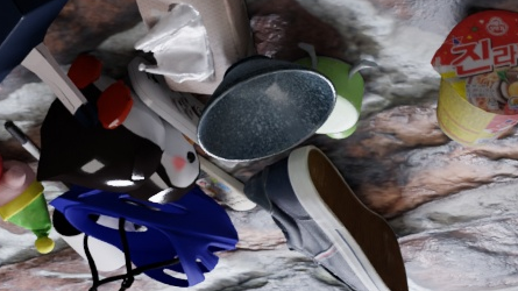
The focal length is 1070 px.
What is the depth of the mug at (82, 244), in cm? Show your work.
Edge pixels: (47, 197), (137, 231)
True size across the line of sight: about 12.6 cm
Apparent size = sqrt((137 - 47)^2 + (231 - 197)^2) = 96 px
Depth = focal length * true size / apparent size = 1070 * 12.6 / 96 = 140.4 cm
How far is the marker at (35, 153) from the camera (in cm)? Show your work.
Edge pixels: (7, 120), (60, 192)
True size across the line of sight: about 11.4 cm
Apparent size = sqrt((60 - 7)^2 + (192 - 120)^2) = 89 px
Depth = focal length * true size / apparent size = 1070 * 11.4 / 89 = 137.1 cm
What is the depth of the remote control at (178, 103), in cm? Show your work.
Edge pixels: (128, 65), (242, 163)
True size across the line of sight: about 15.7 cm
Apparent size = sqrt((242 - 128)^2 + (163 - 65)^2) = 150 px
Depth = focal length * true size / apparent size = 1070 * 15.7 / 150 = 112.0 cm
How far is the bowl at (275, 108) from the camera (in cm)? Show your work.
Edge pixels: (205, 109), (333, 108)
True size across the line of sight: about 12.1 cm
Apparent size = sqrt((333 - 205)^2 + (109 - 108)^2) = 128 px
Depth = focal length * true size / apparent size = 1070 * 12.1 / 128 = 101.1 cm
